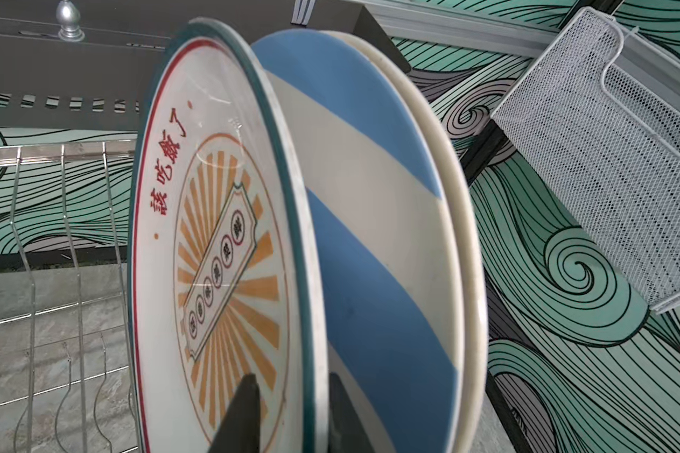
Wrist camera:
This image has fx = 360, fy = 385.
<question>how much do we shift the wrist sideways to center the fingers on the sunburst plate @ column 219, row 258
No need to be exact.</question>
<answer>3 cm to the left</answer>
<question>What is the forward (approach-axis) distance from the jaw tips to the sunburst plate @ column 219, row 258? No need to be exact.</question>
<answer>6 cm</answer>
